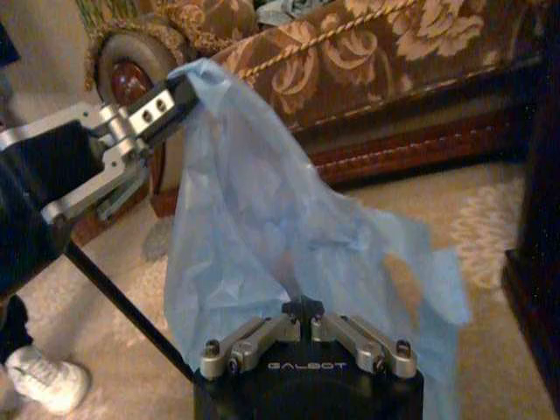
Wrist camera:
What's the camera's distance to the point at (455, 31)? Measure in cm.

roughly 66.5 cm

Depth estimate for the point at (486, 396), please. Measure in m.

roughly 0.512 m

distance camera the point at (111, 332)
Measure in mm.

roughly 916 mm

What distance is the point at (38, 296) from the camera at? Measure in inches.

roughly 46.5 in

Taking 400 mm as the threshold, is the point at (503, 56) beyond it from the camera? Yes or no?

yes

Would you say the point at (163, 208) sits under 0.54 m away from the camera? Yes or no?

no

